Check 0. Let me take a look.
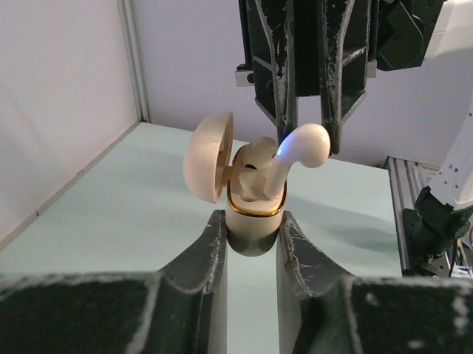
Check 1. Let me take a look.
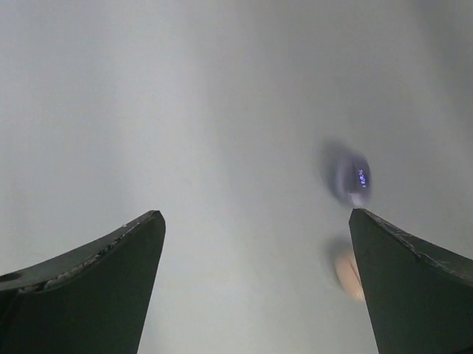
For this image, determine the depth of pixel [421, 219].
40.7 cm
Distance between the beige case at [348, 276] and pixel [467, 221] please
20.1 cm
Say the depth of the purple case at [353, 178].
37.4 cm
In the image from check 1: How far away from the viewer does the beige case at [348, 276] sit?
37.6 cm
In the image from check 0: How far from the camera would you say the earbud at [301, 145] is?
10.4 cm
